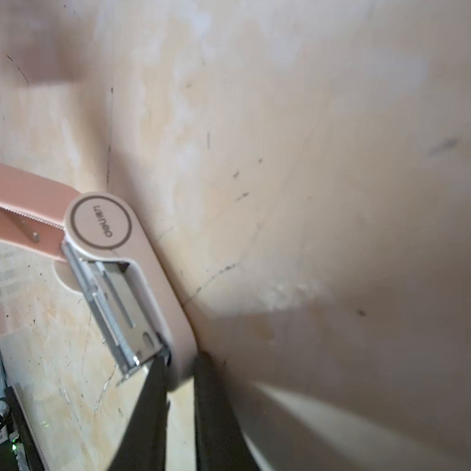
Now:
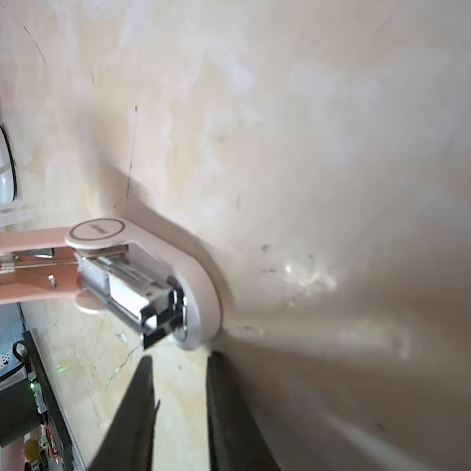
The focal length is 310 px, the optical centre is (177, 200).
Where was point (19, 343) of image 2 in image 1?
[0, 401]
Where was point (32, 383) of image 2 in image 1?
[14, 444]
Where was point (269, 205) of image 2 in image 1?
[235, 131]
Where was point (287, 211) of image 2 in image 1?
[251, 129]
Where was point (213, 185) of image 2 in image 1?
[185, 133]
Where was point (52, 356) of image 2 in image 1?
[37, 409]
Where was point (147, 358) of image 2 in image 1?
moved
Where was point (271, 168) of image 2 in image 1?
[233, 93]
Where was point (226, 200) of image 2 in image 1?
[197, 143]
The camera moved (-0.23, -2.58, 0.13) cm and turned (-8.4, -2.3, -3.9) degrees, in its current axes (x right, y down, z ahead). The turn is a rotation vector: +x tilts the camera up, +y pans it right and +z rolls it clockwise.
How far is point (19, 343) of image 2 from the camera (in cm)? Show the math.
Match in image 1: (0, 401)
Lens distortion: small, but non-square pixels can throw off triangulation
Depth by eye: about 49.9 cm
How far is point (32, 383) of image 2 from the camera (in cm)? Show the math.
Match in image 1: (14, 444)
Lens distortion: small, but non-square pixels can throw off triangulation
Depth by eye: about 42.4 cm
